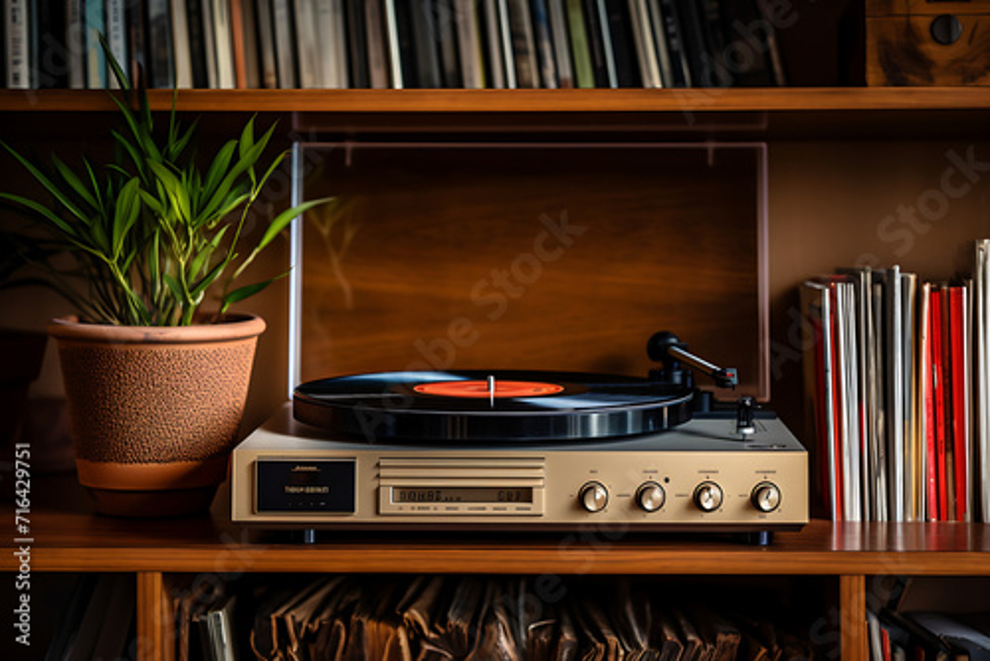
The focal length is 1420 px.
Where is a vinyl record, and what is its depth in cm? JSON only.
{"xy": [492, 406], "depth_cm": 102.5}
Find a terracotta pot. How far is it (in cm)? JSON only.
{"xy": [155, 410], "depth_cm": 107.7}
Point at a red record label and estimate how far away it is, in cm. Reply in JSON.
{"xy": [484, 388], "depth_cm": 113.0}
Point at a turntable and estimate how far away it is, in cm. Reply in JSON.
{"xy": [525, 452], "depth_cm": 100.8}
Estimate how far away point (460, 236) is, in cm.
131.0
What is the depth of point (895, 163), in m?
1.294
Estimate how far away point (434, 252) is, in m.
1.311
